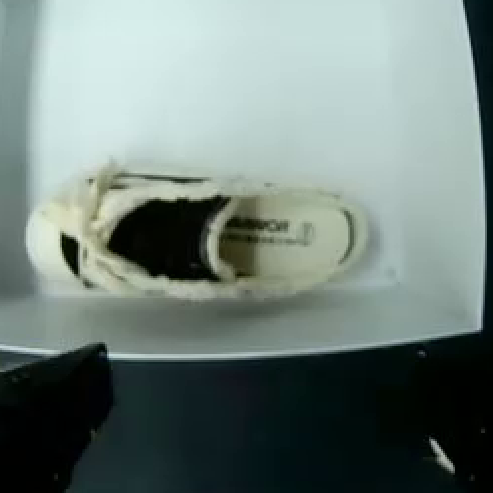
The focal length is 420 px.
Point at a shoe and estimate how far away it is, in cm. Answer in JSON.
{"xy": [158, 235], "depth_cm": 28.4}
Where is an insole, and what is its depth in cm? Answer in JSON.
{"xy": [277, 235], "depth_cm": 31.3}
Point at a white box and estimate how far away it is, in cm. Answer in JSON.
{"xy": [255, 20], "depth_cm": 33.9}
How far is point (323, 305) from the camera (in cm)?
29.8
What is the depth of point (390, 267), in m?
0.342
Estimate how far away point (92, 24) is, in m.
0.337
